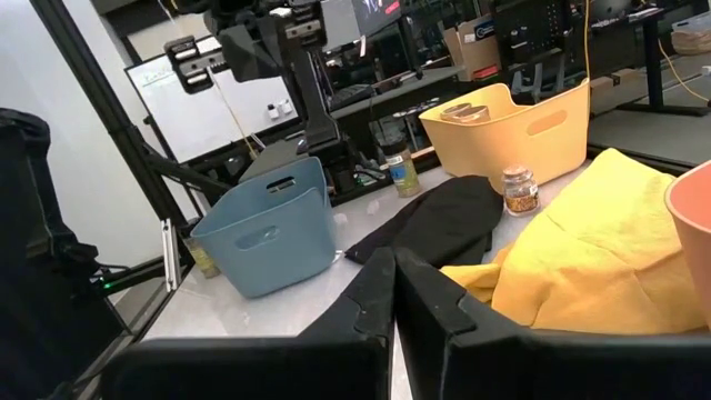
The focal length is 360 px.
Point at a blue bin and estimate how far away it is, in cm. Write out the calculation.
Position in the image: (262, 232)
Opposite edges: (209, 255), (331, 209)
Size in pixels = √((331 - 209)² + (255 - 209)²) = 130 px
Real size ≈ 17.2 cm
Distance from the camera = focal length · real size / size in pixels = 360 · 17.2 / 130 = 47.6 cm
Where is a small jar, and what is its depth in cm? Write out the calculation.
Position in the image: (519, 183)
Opposite edges: (515, 166), (525, 214)
Size in pixels = √((525 - 515)² + (214 - 166)²) = 49 px
Real size ≈ 6.3 cm
Distance from the camera = focal length · real size / size in pixels = 360 · 6.3 / 49 = 46.3 cm
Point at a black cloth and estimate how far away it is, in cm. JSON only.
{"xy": [442, 226], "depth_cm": 43.7}
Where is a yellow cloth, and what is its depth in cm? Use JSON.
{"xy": [589, 276], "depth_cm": 26.4}
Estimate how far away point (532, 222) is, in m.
0.351
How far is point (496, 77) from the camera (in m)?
2.255
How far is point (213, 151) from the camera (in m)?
3.287
